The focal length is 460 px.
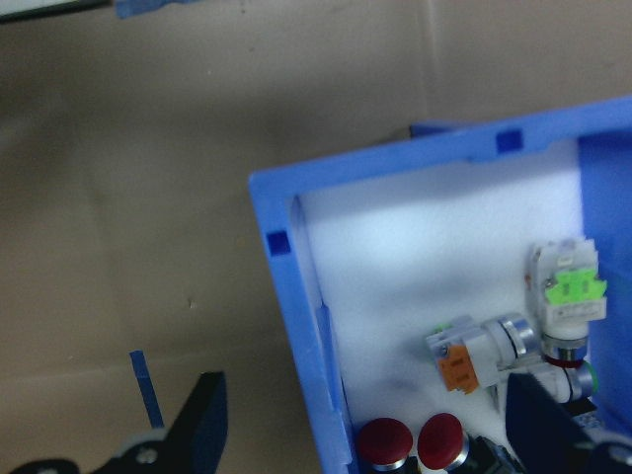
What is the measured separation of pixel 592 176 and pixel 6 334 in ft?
1.324

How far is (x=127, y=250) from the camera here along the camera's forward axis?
31.3 cm

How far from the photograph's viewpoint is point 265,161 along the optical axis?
30.1 centimetres

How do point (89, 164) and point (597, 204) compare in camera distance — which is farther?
point (89, 164)

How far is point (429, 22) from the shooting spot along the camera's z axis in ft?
0.928

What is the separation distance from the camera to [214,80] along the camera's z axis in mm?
288

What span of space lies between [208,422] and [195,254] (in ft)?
0.666

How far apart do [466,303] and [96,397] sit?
10.84 inches

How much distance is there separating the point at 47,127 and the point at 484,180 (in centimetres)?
27.8

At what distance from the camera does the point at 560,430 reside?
0.355 feet

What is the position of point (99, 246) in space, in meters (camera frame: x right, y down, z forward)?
(-0.151, 0.006, 0.312)

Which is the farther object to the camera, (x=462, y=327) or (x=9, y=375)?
(x=9, y=375)

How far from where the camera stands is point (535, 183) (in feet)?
0.914

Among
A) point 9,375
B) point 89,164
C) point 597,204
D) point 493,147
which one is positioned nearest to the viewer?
point 493,147

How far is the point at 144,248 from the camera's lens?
313mm

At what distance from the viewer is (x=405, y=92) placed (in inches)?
11.53

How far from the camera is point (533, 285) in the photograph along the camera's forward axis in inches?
11.01

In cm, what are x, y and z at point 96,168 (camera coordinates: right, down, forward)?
(-14.7, -4.5, 30.0)

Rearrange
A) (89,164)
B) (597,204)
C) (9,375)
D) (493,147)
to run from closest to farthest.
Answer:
(493,147)
(597,204)
(89,164)
(9,375)

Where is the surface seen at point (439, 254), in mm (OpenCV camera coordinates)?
(75, 11, 288)

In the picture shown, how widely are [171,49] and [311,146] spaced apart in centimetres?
10.5

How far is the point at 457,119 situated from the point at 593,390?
19.0 centimetres

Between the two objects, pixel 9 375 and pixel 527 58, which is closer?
pixel 527 58
